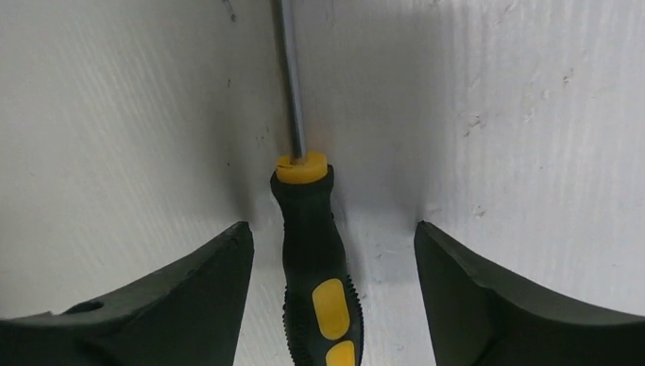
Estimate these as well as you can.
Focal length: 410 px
[INFO] the point at x=460, y=127 depth estimate: 133 millimetres
[INFO] distance from camera to the point at x=217, y=261: 105 millimetres
[INFO] the point at x=190, y=136 camera range: 140 millimetres
[INFO] depth reading for the point at x=353, y=43: 122 millimetres
[INFO] depth reading for the point at x=164, y=29: 123 millimetres
[INFO] which farther the point at x=401, y=360 vs the point at x=105, y=96: The point at x=401, y=360
